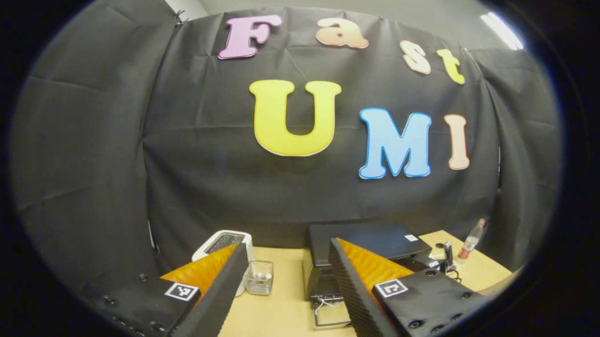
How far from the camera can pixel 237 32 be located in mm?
615

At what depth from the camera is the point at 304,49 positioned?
641mm

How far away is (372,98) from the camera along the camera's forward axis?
671mm

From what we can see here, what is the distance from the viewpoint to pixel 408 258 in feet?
1.294

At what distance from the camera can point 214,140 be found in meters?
0.655

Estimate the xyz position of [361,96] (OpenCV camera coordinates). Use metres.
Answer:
(0.254, -0.322, 0.668)

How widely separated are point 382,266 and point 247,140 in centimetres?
64.7

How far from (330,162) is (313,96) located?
0.293 meters

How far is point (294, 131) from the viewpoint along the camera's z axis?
2.227 ft

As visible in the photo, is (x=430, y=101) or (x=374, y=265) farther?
(x=430, y=101)

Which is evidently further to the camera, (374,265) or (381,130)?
(381,130)

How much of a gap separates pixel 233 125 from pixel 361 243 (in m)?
0.632

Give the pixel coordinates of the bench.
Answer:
[283, 319]

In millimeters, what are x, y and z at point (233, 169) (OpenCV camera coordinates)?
(-252, 5, 677)

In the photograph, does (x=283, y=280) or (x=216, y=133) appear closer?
(x=283, y=280)

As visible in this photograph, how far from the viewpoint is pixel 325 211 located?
712 mm

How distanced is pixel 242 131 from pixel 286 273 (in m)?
0.620

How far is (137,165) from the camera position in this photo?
1.808 ft
